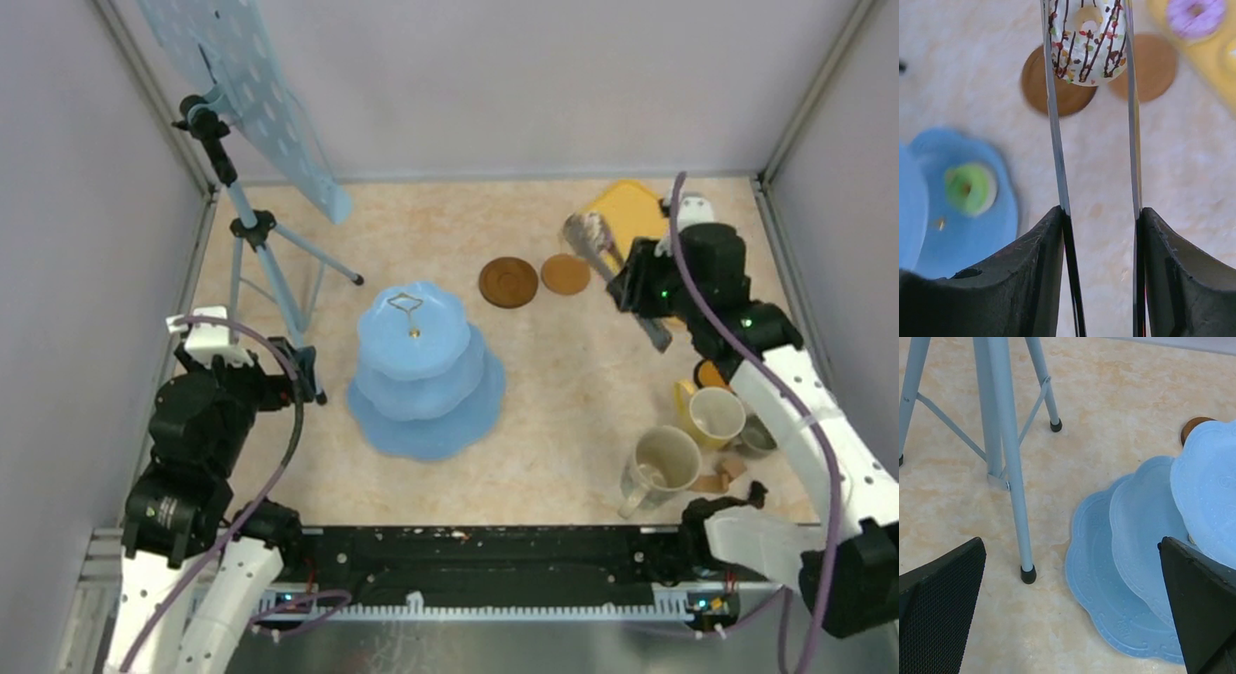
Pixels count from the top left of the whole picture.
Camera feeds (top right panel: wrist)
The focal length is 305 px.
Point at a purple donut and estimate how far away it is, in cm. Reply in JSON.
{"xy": [1195, 15], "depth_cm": 34.0}
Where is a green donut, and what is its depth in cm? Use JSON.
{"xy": [970, 188], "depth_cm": 39.5}
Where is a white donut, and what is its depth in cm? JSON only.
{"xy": [1088, 39], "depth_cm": 14.8}
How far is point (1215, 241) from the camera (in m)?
0.34
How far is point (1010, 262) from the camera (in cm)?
8.0
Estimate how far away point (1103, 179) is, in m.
0.38
